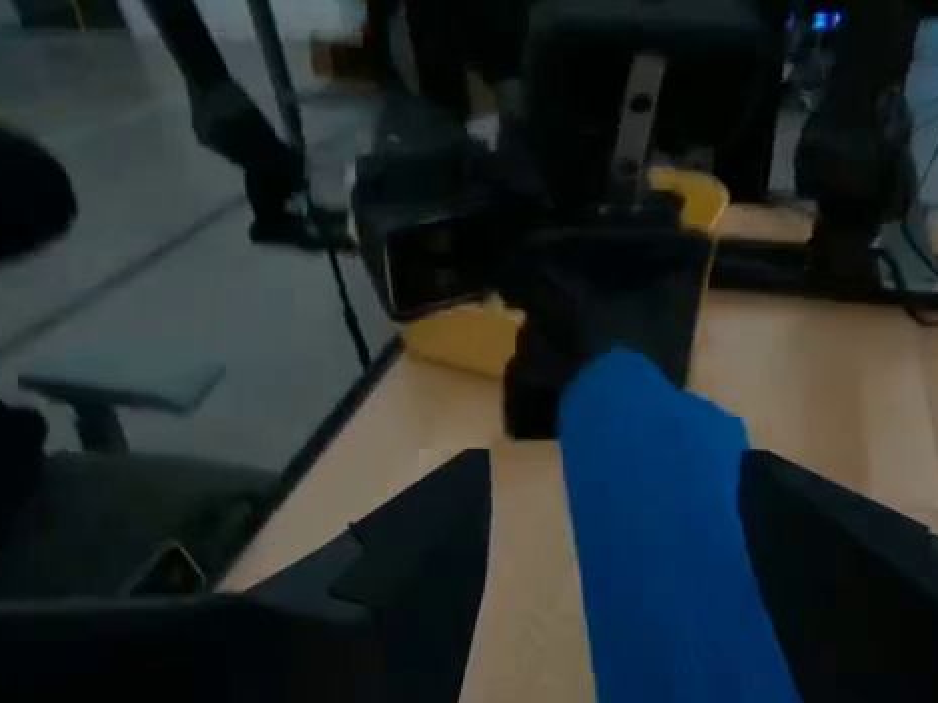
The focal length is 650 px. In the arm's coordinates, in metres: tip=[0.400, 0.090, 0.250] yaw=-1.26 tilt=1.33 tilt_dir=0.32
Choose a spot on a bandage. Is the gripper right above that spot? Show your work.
Bandage: at (668, 531)
Going straight down, the gripper lands at: (614, 669)
Error right in the picture ≈ 0.014 m
Error up in the picture ≈ 0.024 m
Picture right, in the arm's axes = (cos(yaw), sin(yaw)) = (cos(-1.26), sin(-1.26)) = (0.306, -0.952)
Picture up, in the arm's axes = (-sin(yaw), cos(yaw)) = (0.952, 0.306)
Move = error right × picture right + error up × picture up = 0.014 × (0.306, -0.952) + 0.024 × (0.952, 0.306) = (0.027, -0.006) m
Goal = tip + move = (0.400, 0.090) + (0.027, -0.006) = (0.427, 0.084) m
Distance to move = √(0.027² + (-0.006)²) = 0.028 m
Lined up (within 0.02 m)? 0.028 ≥ 0.02, so no
